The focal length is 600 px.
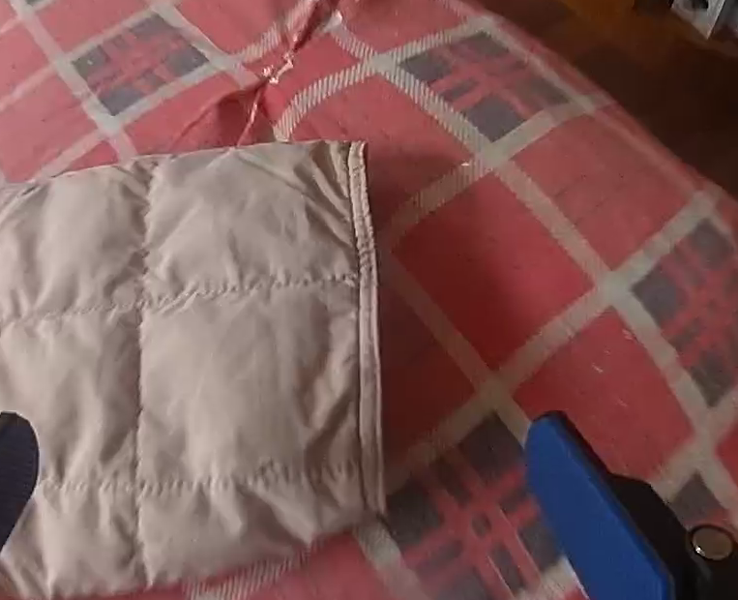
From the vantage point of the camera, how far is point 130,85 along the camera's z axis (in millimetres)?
200

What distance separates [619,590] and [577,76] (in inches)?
7.02

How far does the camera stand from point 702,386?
15.7cm

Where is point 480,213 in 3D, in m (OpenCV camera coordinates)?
(0.033, -0.025, 0.174)

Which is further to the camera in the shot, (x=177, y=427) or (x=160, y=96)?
(x=160, y=96)

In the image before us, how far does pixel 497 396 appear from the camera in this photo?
15.8 cm

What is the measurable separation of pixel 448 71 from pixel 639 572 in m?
0.17

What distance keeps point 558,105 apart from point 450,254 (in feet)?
0.23

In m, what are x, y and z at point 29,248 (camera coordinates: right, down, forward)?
(-0.103, -0.015, 0.161)

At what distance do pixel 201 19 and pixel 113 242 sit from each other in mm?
107

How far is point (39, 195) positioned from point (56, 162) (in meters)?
0.03

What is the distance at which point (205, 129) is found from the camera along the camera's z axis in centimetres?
19.2

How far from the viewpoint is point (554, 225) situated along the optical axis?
0.567 ft

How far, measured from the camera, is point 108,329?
0.485ft

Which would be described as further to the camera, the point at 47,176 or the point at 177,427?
the point at 47,176

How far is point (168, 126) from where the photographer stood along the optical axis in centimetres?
19.3

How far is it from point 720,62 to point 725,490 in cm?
123.9

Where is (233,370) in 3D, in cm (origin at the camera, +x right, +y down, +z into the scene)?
(-3.2, 1.7, 14.0)

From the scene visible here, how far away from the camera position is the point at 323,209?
0.506ft

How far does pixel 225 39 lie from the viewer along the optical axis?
0.20 m
